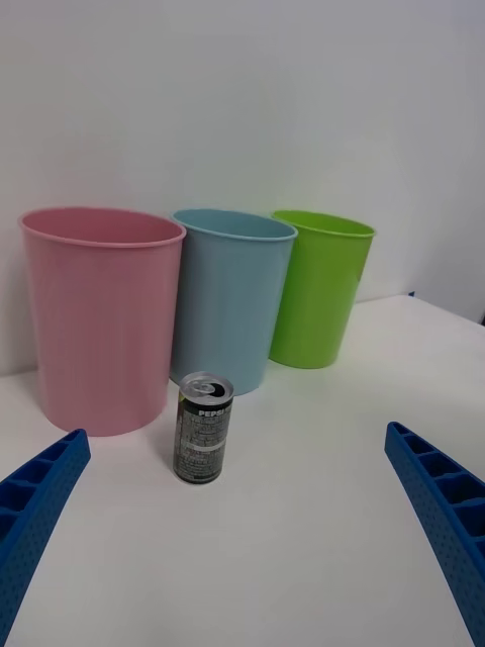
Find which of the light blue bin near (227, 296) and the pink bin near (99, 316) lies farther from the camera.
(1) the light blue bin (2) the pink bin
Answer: (1) the light blue bin
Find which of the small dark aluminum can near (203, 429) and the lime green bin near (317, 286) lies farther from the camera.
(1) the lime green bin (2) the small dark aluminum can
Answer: (1) the lime green bin
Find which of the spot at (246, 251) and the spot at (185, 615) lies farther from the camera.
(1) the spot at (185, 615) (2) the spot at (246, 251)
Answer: (2) the spot at (246, 251)
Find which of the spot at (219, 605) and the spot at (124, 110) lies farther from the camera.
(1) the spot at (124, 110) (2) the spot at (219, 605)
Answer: (1) the spot at (124, 110)
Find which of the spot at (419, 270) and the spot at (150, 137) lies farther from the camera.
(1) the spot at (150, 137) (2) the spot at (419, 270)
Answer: (2) the spot at (419, 270)
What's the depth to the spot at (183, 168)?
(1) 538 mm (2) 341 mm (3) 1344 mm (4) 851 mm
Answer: (1) 538 mm
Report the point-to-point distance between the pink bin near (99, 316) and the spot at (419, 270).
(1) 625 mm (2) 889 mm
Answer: (2) 889 mm
